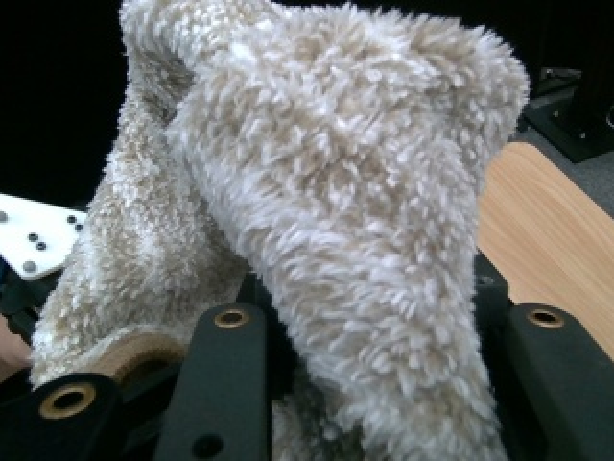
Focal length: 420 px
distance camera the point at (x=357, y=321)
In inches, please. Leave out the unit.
2.6
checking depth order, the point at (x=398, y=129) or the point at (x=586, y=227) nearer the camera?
point at (x=398, y=129)
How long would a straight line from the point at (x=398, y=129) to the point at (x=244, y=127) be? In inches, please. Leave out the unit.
1.0
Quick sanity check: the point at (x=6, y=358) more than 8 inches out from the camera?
yes
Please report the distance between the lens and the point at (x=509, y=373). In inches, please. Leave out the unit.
2.8
